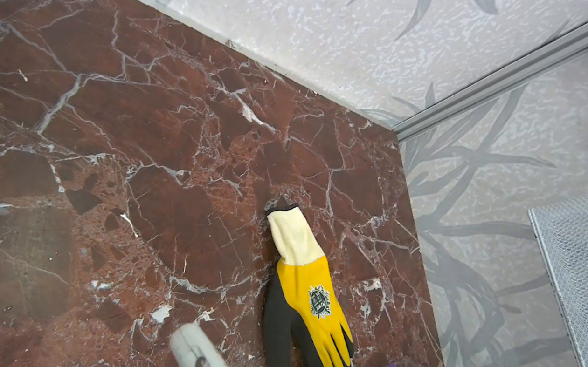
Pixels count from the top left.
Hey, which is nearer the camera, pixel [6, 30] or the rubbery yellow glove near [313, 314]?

pixel [6, 30]

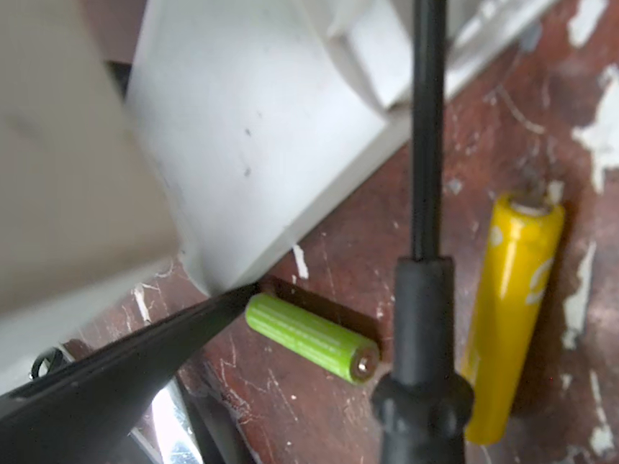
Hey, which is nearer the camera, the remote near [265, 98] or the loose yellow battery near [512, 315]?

the loose yellow battery

